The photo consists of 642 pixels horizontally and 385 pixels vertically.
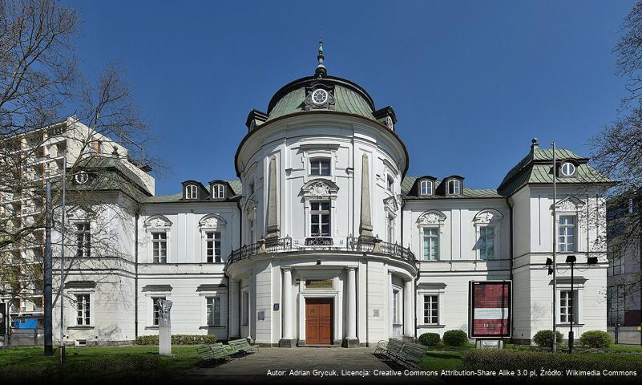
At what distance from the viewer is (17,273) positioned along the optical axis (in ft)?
61.7

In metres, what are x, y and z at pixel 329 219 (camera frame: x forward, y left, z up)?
(27.08, -0.44, -1.47)

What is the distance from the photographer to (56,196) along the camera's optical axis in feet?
69.5

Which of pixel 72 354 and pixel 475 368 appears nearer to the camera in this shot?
pixel 475 368

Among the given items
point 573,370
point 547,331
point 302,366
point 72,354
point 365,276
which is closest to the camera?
point 573,370

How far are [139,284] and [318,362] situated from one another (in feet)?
72.2

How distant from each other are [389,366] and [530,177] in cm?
2106

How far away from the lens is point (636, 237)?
1662 cm

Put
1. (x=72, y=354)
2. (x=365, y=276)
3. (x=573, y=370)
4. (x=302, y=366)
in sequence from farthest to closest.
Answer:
(x=365, y=276) > (x=72, y=354) > (x=302, y=366) > (x=573, y=370)

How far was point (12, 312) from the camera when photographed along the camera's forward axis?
52062 millimetres

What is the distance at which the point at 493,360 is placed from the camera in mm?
14359

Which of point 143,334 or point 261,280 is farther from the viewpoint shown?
point 143,334

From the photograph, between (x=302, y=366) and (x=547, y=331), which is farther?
(x=547, y=331)

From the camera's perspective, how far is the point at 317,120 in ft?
89.7

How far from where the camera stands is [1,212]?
18844mm

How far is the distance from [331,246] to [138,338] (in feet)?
54.6

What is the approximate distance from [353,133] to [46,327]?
17427 millimetres

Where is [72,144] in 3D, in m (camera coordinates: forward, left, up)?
(45.59, 22.91, 4.40)

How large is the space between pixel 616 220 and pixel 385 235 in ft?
44.8

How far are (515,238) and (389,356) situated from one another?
18926 mm

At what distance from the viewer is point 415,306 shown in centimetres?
3525

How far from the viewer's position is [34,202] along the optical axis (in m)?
19.8

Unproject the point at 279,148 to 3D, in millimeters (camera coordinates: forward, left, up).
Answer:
(27969, 2357, 2470)
